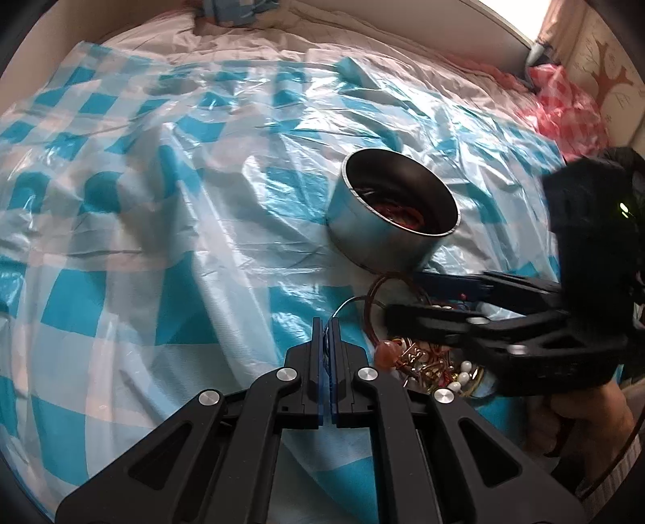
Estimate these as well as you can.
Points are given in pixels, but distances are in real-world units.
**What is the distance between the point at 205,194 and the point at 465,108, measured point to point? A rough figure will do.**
Around 623 mm.

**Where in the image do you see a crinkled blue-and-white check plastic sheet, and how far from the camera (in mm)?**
161,226, 153 mm

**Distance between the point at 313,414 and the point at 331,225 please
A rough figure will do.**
Around 140 mm.

